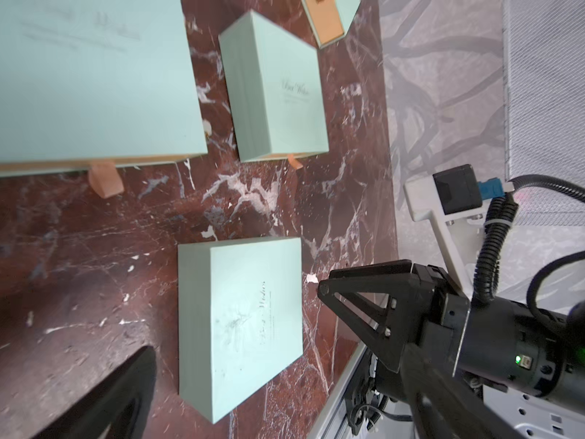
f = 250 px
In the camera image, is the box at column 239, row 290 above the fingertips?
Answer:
Yes
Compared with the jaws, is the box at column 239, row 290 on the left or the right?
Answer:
Left
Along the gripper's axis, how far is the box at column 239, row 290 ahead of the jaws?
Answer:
56 millimetres
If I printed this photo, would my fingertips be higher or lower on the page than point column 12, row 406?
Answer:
Higher
